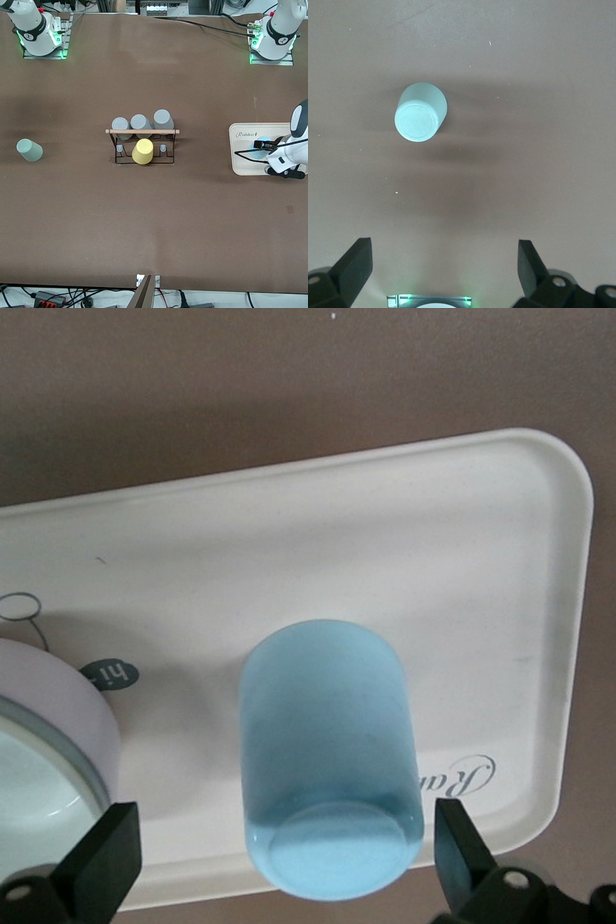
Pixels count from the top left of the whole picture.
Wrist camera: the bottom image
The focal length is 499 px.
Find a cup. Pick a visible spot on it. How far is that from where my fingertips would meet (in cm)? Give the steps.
Where the fingertips would meet: at (289, 809), depth ≈ 16.4 cm
Cup: at (330, 757), depth ≈ 14.8 cm
Forward = object depth − fingertip depth = 14.8 − 16.4 = -1.6 cm
Right of the fingertips ≈ 1.3 cm
Down from the fingertips ≈ -2.2 cm
Total distance = √(forward² + right² + down²) = √((-1.6)² + 1.3² + (-2.2)²) = 3.0 cm
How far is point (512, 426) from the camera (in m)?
0.18
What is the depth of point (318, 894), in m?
0.16
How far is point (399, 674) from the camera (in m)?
0.21
